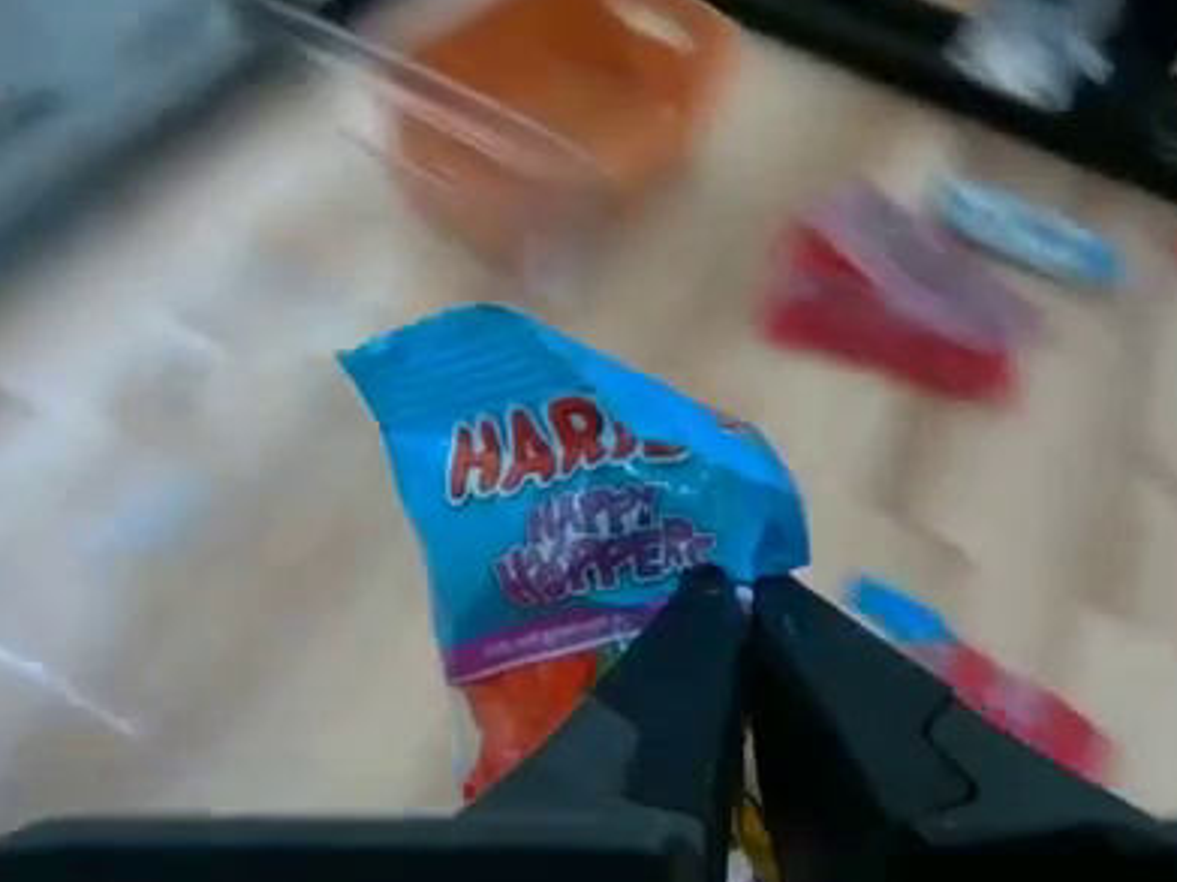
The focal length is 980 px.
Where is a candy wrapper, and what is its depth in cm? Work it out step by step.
Pixel: (588, 483)
Edges: (428, 563), (781, 464)
Size in pixels = √((781 - 428)² + (563 - 464)²) = 367 px
True size ≈ 4.4 cm
Distance = focal length · true size / size in pixels = 980 · 4.4 / 367 = 11.7 cm
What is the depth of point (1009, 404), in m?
0.408
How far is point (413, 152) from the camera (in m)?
0.386
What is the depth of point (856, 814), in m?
0.066
